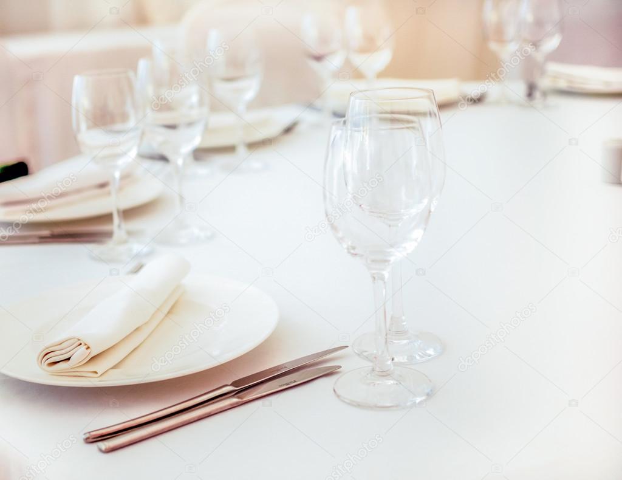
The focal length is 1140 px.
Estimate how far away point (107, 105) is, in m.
1.120
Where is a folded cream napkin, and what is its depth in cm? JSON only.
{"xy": [117, 322], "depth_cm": 84.6}
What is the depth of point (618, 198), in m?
1.237
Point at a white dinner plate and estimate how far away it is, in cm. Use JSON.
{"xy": [252, 128], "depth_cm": 161.3}
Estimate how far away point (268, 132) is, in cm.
160.1
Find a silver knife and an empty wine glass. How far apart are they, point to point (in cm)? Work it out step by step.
Silver knife: at (205, 396), depth ≈ 79.2 cm
Empty wine glass: at (381, 228), depth ≈ 77.5 cm
Difference in the image plane ≈ 16.8 cm
Depth difference = 79.2 − 77.5 = 1.7 cm
Total distance = √(difference in the image plane² + depth difference²) = √(16.8² + 1.7²) = 16.9 cm
